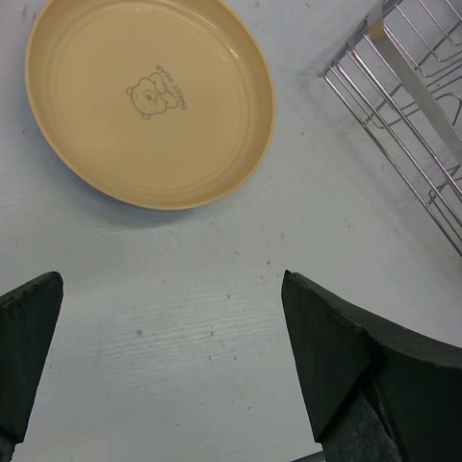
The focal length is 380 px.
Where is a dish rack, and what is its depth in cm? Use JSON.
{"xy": [410, 72], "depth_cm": 27.4}
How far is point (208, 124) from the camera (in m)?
0.320
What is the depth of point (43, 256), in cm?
29.8
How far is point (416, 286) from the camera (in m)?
0.401
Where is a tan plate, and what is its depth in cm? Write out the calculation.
Pixel: (149, 91)
Endpoints: (31, 104), (273, 104)
Span in pixels = 273 - 31 = 242 px
Physical span ~ 19.3 cm
Depth = focal length * physical span / span in pixels = 380 * 19.3 / 242 = 30.3 cm
